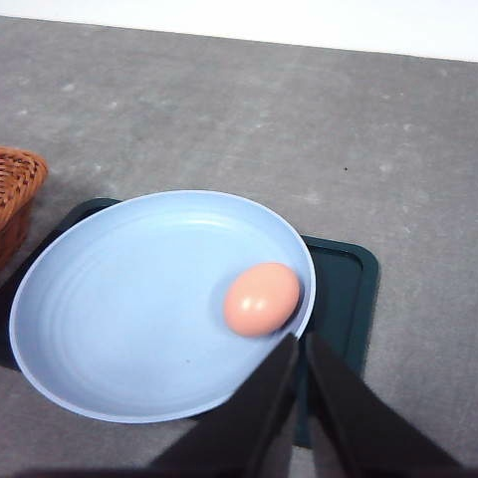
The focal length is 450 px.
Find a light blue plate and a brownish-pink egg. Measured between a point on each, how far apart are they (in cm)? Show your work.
Light blue plate: pixel (122, 338), depth: about 30.8 cm
Brownish-pink egg: pixel (262, 299), depth: about 28.6 cm
Difference across the image: about 10.1 cm
Depth difference = 30.8 - 28.6 = 2.2 cm
Straight-line distance = sqrt(difference across the image^2 + depth difference^2) = sqrt(10.1^2 + 2.2^2) = 10.3 cm
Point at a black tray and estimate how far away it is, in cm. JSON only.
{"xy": [346, 268], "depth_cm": 35.8}
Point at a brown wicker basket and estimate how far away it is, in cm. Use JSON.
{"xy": [9, 174], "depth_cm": 36.9}
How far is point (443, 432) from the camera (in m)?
0.271
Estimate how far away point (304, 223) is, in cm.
40.0
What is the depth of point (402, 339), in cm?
31.7
